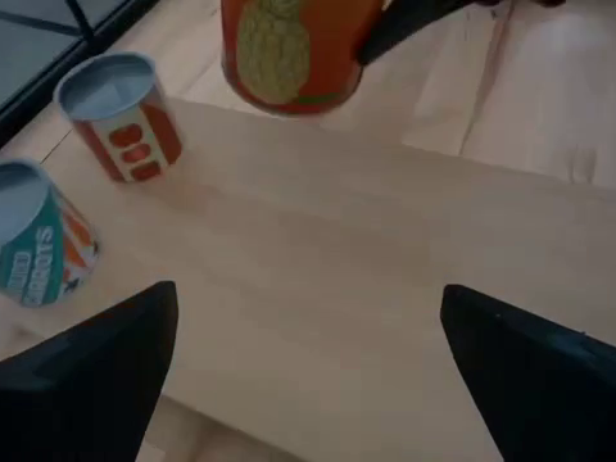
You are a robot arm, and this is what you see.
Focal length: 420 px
**Question:** From this vantage point, how far off is the orange can at <131, 116> in millimeters?
**Answer:** 241 mm

**Question:** what is distance of the teal can at <14, 238> to the camera
Answer in millimeters.
**Answer:** 194 mm

**Question:** Which of the spot at pixel <339, 249> and the spot at pixel <394, 128> is the camera farther from?
**Answer:** The spot at pixel <394, 128>

**Question:** The spot at pixel <321, 198>: more than 200 mm from the lens or not? Reply YES or NO.
**Answer:** YES

**Question:** From the camera, how far is the spot at pixel <58, 172> in millimeters?
**Answer:** 286 mm

**Question:** Compute the depth of the spot at pixel <289, 202> in camera coordinates. Answer in millimeters.
**Answer:** 263 mm

